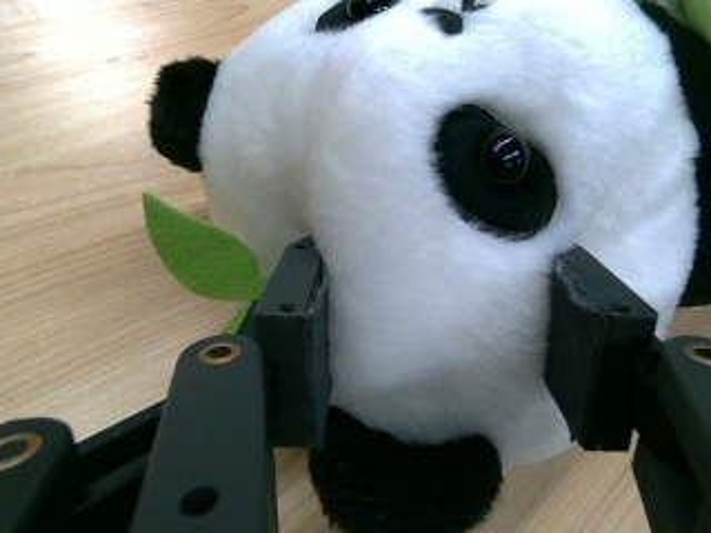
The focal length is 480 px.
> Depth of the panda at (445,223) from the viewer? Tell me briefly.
Estimated at 7.5 centimetres.
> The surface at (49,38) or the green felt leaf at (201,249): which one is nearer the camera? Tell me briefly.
It looks like the green felt leaf at (201,249) is nearer.
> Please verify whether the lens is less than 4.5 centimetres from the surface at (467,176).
no
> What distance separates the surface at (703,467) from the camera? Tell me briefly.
It's roughly 4.9 centimetres from the lens.
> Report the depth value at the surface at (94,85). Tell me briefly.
It's 19.6 centimetres away.
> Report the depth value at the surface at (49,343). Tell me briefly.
About 14.1 centimetres from the camera.
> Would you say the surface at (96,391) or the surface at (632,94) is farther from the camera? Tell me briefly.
Farther: the surface at (96,391)
